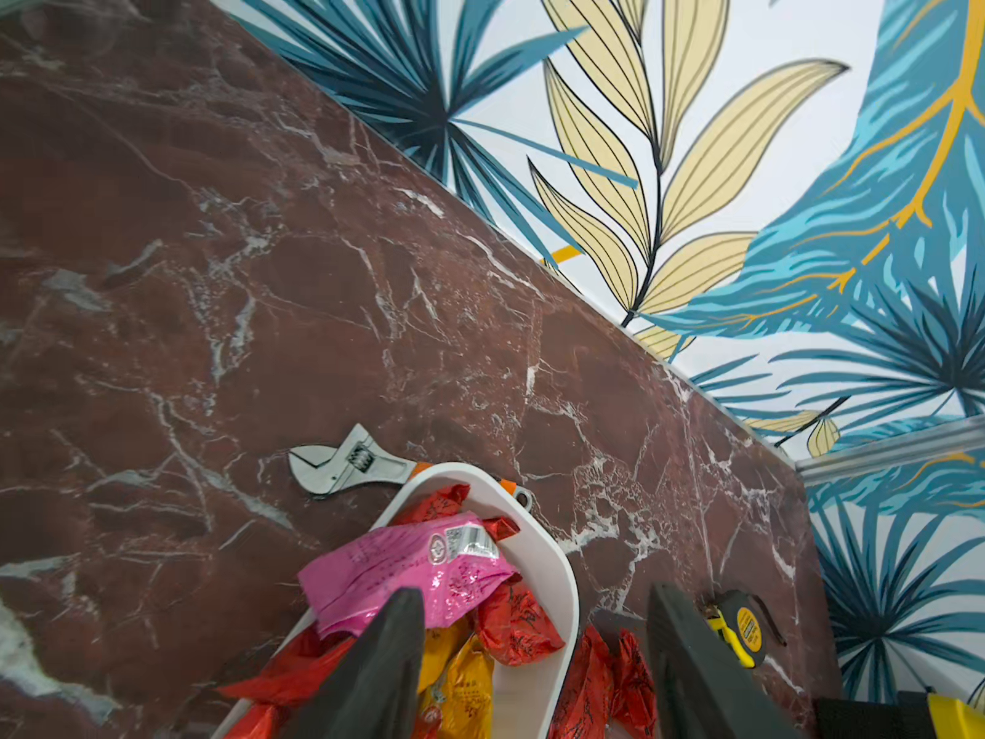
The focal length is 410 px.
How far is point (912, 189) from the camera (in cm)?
43.7
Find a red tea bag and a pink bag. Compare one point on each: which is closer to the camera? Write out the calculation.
Red tea bag: at (636, 712), depth: about 34.5 cm
Pink bag: at (443, 558), depth: about 22.8 cm
Comparison: 22.8 < 34.5
Closer: pink bag
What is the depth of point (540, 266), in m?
0.54
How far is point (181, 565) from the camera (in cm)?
23.6
